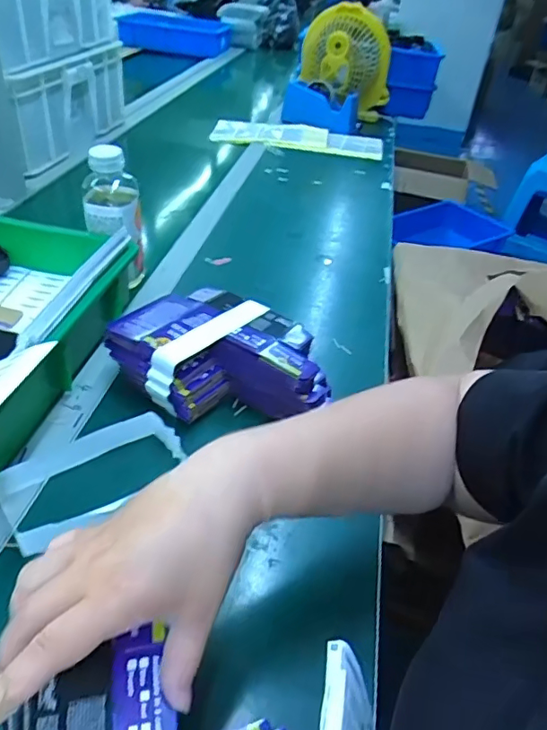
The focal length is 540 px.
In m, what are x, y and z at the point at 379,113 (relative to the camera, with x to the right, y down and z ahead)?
(0.316, -0.748, 1.597)

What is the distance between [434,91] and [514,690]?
167.5cm

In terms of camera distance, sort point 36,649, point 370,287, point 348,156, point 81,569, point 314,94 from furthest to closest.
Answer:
point 314,94 > point 348,156 > point 370,287 > point 81,569 > point 36,649

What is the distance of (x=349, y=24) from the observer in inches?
58.96

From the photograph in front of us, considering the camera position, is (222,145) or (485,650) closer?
(485,650)

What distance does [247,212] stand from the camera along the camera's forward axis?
2.913 feet

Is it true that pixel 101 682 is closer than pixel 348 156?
Yes

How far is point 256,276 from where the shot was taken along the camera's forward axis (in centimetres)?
81.2

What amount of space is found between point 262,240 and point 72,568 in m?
0.645

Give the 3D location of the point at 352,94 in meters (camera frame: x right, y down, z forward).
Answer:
(0.222, -0.757, 1.505)

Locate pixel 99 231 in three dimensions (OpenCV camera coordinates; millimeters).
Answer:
(-223, -170, 687)

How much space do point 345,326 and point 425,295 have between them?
120 millimetres

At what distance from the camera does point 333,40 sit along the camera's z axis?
1.476 metres

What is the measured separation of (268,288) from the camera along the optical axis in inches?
31.84

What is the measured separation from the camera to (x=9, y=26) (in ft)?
3.086

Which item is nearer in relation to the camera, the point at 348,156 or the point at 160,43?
the point at 348,156

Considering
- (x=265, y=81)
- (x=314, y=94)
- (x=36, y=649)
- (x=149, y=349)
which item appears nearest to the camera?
(x=36, y=649)

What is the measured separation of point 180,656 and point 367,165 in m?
1.246

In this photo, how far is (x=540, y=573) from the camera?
25.4cm

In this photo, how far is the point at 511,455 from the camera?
1.000 feet

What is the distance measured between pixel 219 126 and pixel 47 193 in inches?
19.02

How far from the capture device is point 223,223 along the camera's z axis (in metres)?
0.814

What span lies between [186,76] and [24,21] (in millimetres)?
1522
